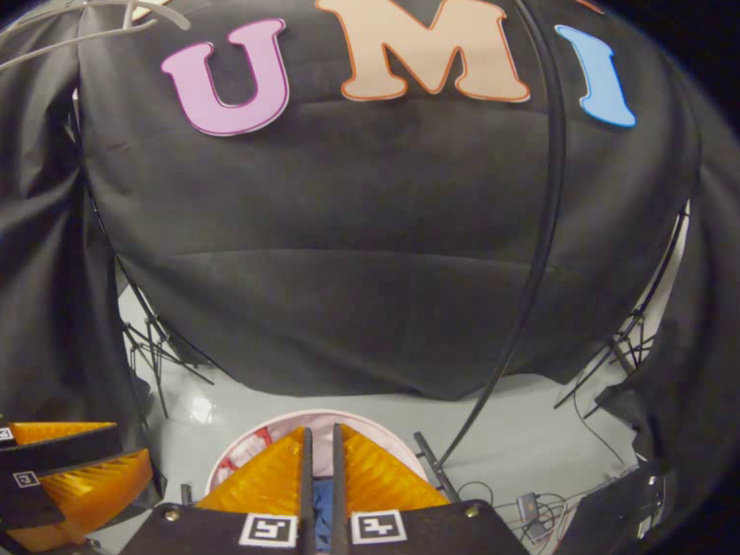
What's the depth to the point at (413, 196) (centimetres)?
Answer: 59.6
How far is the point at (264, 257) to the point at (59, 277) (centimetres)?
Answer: 54.5
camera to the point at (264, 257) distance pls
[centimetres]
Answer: 68.0
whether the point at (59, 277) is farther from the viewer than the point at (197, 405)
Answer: no
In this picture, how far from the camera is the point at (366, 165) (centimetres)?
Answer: 56.7
